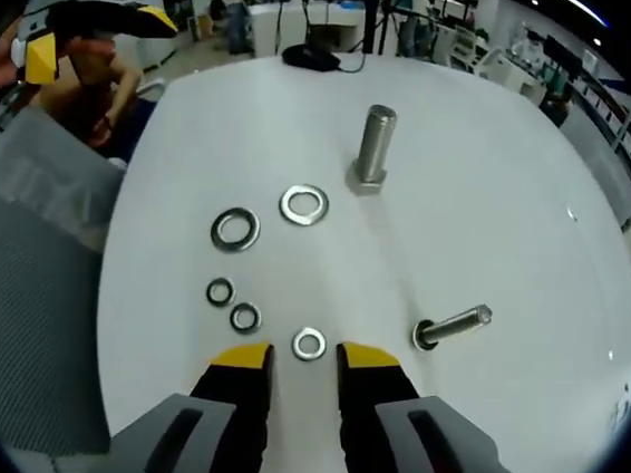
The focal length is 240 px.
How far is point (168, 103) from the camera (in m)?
0.290
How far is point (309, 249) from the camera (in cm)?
15.6
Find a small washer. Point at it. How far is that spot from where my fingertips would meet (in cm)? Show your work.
Where the fingertips would meet: pixel (303, 349), depth ≈ 12.5 cm
Small washer: pixel (308, 331), depth ≈ 12.9 cm
Ahead = object depth - fingertip depth = 12.9 - 12.5 = 0.4 cm
Right of the fingertips ≈ 0.3 cm
Down from the fingertips ≈ -1.0 cm
Straight-line distance = √(ahead² + right² + down²) = √(0.4² + 0.3² + (-1.0)²) = 1.1 cm
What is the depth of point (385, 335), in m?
0.126
